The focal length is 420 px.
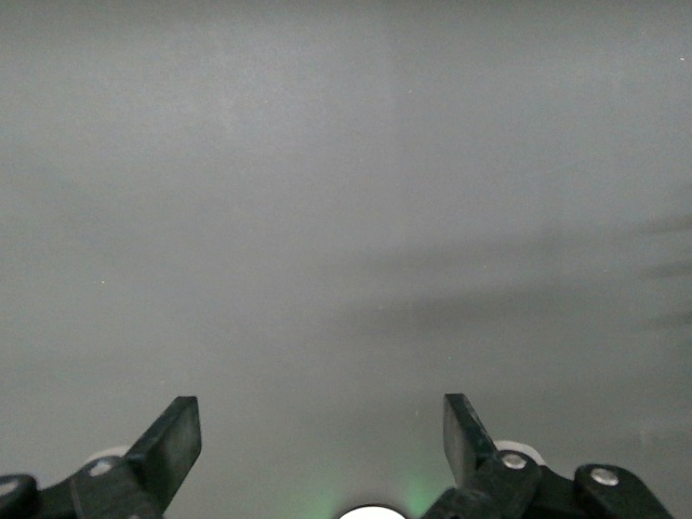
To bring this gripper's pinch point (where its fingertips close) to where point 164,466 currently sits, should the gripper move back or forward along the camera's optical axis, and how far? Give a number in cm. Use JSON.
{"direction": "back", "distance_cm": 4.2}

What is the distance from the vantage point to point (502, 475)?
10.0 cm

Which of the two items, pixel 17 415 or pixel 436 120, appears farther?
pixel 17 415

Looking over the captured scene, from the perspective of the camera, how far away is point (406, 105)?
1.737 feet

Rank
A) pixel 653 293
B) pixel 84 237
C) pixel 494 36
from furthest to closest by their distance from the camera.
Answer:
pixel 653 293, pixel 84 237, pixel 494 36

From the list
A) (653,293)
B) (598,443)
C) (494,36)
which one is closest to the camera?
(494,36)

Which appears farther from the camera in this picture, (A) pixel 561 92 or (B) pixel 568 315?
(B) pixel 568 315

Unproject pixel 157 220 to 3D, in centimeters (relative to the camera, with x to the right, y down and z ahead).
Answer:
(-25.6, -5.9, 55.6)

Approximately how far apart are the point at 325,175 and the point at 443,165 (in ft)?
0.508

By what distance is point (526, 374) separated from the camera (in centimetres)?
62.6

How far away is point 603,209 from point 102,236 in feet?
2.237

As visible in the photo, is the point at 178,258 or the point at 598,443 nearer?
the point at 178,258

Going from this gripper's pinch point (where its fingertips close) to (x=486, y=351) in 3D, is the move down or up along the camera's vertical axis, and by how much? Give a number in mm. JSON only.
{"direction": "down", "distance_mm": 67}

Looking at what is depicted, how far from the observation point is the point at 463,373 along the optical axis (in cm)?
62.3

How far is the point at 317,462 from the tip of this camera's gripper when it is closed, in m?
0.550

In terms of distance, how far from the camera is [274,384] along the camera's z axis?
62.0 cm

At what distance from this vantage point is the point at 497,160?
1.802 feet

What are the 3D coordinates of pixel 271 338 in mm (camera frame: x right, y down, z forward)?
(-111, 107, 602)

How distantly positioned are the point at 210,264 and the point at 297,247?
123mm

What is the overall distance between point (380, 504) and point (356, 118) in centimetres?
59.4

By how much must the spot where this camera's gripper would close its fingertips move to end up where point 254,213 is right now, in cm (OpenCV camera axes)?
(-11.6, -13.0, 39.4)

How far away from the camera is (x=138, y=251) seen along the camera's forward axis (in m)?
0.566

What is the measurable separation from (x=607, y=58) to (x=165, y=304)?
0.664 m

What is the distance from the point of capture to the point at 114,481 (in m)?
0.100

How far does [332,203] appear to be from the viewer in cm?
55.8

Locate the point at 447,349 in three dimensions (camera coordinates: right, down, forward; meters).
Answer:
(0.143, 0.125, 0.613)

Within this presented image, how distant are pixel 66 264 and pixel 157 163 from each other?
192mm
